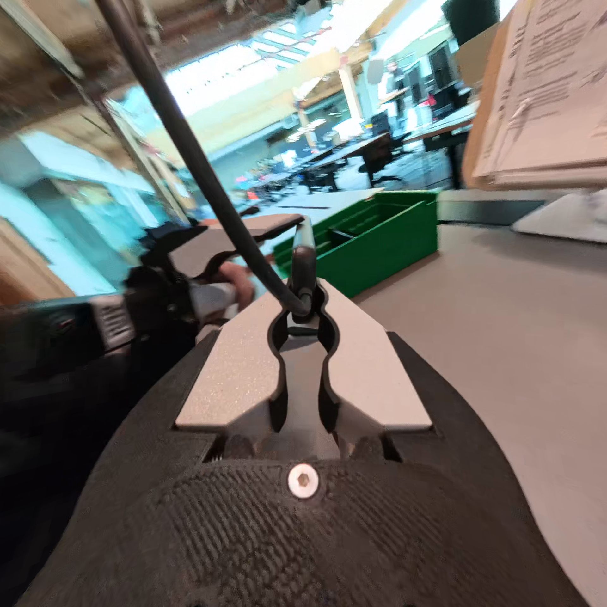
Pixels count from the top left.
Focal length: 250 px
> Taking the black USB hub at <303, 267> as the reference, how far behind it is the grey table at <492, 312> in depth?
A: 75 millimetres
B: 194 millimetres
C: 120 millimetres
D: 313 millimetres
B
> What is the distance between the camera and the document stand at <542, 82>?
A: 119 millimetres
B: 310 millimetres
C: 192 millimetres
B
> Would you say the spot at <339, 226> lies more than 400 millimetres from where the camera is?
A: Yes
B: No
A
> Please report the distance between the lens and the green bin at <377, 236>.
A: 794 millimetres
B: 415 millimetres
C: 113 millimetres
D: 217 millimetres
B
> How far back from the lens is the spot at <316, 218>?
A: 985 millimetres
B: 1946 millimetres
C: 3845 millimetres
A
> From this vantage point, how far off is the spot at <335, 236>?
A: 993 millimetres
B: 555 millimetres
B
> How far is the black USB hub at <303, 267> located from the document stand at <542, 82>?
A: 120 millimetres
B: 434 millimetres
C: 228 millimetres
B
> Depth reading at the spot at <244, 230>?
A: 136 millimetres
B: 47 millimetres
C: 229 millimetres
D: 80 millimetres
D
